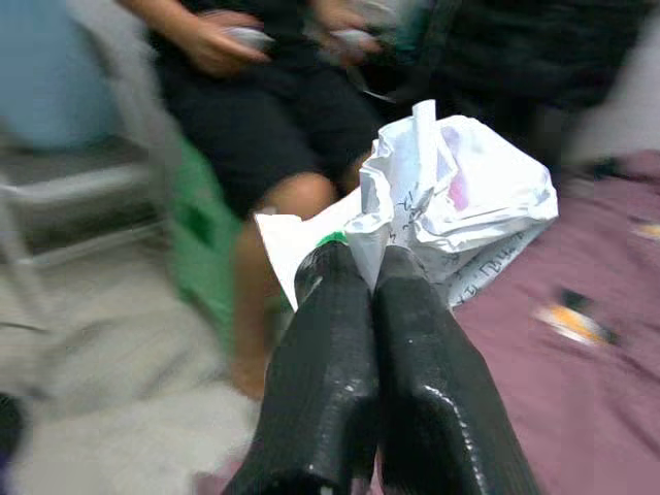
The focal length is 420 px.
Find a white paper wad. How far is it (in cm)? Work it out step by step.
Position in the image: (448, 191)
Edge pixels: (366, 162), (464, 302)
Apparent size = √((464 - 366)² + (302 - 162)²) = 171 px
True size ≈ 4.9 cm
Depth = focal length × true size / apparent size = 420 × 4.9 / 171 = 12.0 cm
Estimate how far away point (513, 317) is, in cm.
61.3
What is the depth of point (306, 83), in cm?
86.0
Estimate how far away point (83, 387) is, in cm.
95.1
